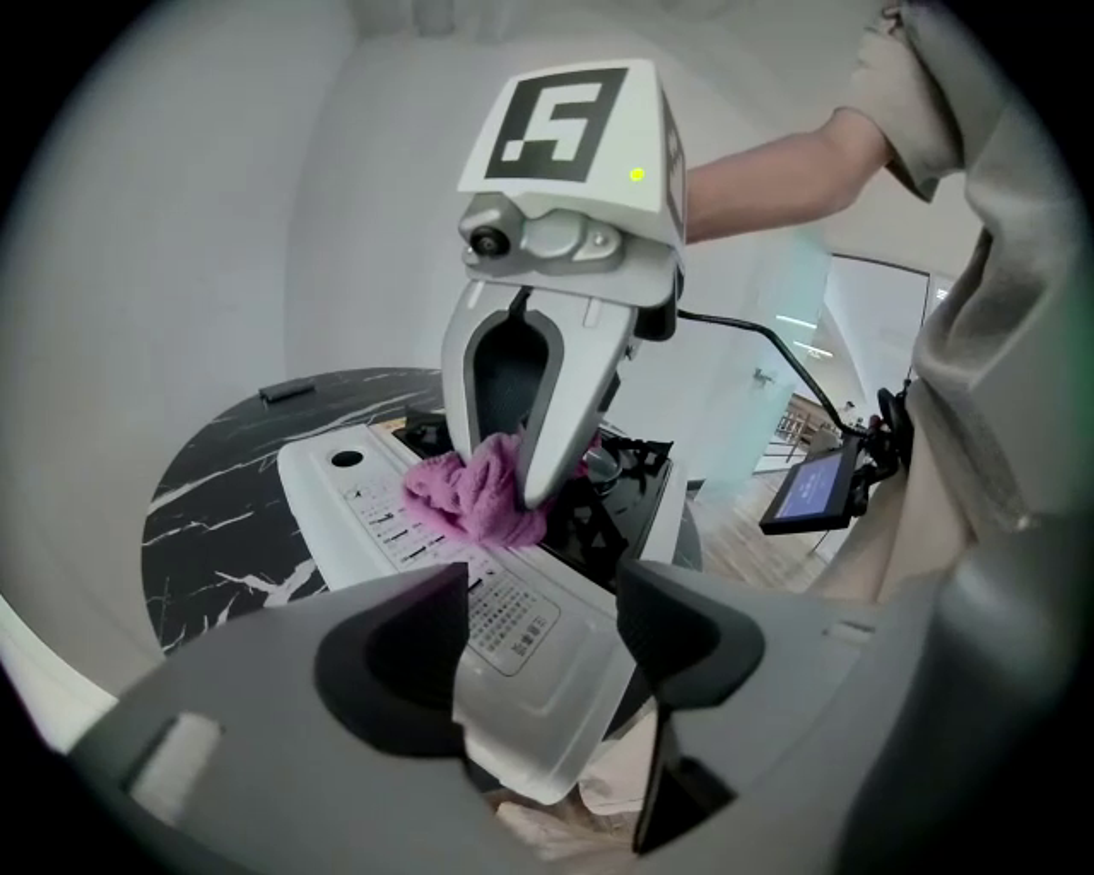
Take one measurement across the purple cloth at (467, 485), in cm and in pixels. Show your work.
Real span ≈ 5.1 cm
Edges: (456, 453), (489, 543)
Span in pixels = sqrt((489 - 456)^2 + (543 - 453)^2) = 96 px
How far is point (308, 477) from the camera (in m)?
0.131
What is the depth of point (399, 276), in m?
0.735
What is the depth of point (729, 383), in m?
1.514
